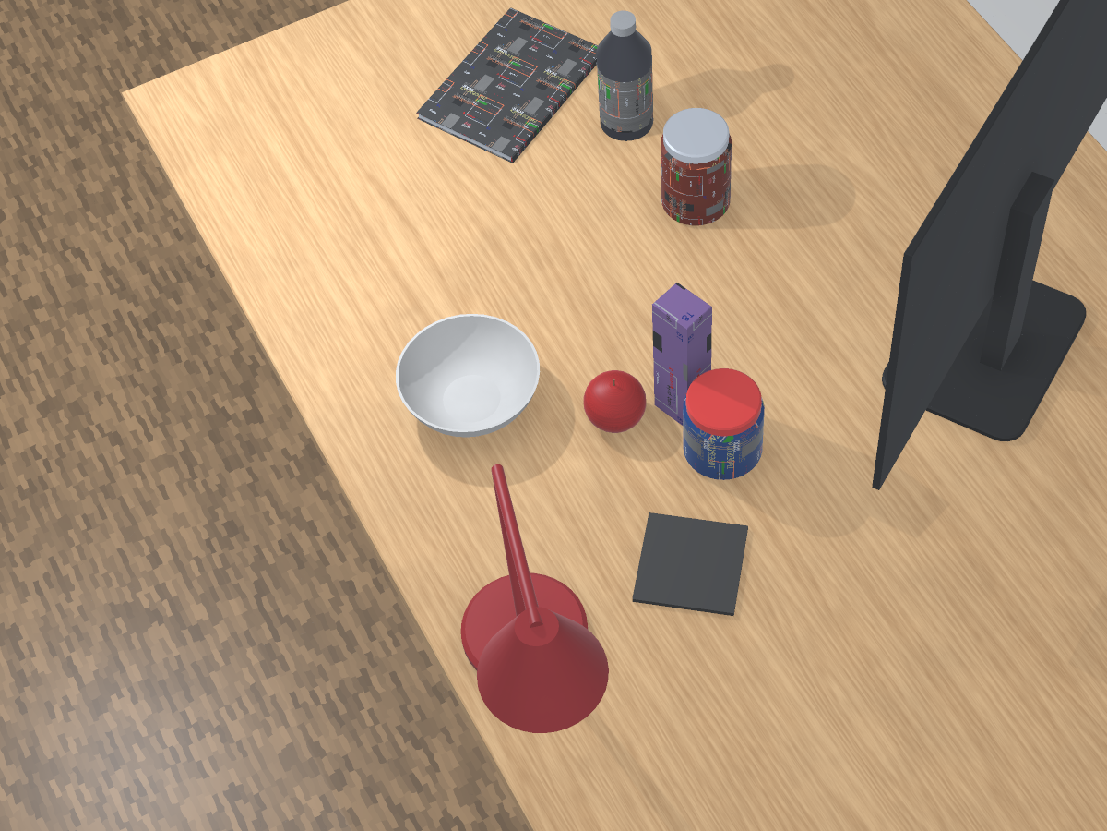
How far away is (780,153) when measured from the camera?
99.32 inches

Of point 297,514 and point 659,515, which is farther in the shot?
point 297,514

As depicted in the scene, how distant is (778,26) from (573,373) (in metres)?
0.597

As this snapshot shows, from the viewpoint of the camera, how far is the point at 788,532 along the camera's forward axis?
2.222 m

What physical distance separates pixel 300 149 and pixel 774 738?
3.210ft

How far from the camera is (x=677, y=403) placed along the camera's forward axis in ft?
7.470

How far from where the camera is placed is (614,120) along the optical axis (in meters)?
2.522

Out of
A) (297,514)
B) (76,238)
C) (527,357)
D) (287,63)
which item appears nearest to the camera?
(527,357)

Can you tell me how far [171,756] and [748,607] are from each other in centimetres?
126.6

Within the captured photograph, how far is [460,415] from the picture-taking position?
7.630ft

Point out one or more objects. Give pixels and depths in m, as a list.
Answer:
- box (679,346): 2.186 m
- tile (690,564): 2.199 m

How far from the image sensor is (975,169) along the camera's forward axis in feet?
6.129

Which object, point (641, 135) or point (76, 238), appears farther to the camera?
point (76, 238)

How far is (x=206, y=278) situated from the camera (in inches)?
143.01

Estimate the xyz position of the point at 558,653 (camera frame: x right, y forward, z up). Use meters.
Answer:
(0.005, 1.848, -0.213)

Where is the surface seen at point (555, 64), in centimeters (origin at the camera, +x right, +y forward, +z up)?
(0.3, 261.2, 44.5)

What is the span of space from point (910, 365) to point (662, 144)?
21.59 inches

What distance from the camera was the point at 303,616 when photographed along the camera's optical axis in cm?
324.0
